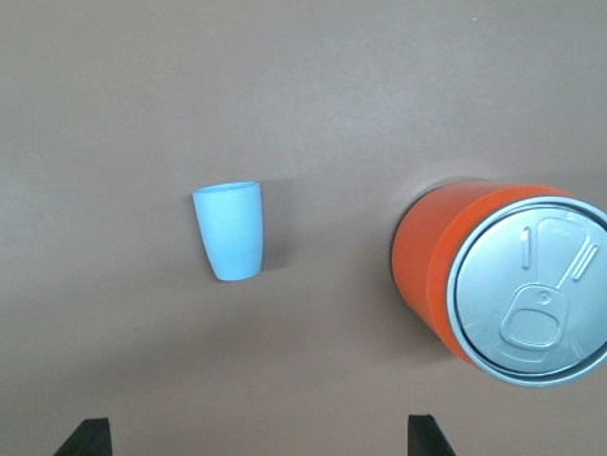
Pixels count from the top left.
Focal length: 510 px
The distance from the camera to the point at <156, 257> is 630 mm.
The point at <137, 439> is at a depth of 657 mm.
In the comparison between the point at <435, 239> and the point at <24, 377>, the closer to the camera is the point at <435, 239>.
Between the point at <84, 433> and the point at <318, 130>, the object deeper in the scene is the point at <318, 130>.
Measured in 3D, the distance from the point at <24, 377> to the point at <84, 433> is 523 mm.
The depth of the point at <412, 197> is 625 mm.
